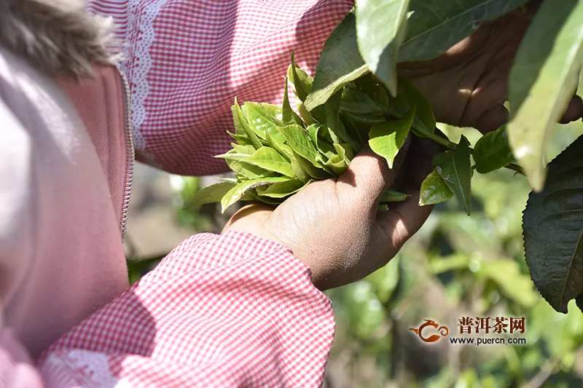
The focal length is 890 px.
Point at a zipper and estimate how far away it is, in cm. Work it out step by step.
Pixel: (127, 151)
Endpoints: (120, 67), (122, 242)
Size in the image = √((122 − 120)² + (242 − 67)²) = 175 px
Real size ≈ 13.0 cm
Distance from the camera = focal length × real size / size in the image = 890 × 13.0 / 175 = 66.1 cm
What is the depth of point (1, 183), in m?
0.52
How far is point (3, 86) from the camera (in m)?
0.53
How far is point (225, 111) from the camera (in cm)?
79.0
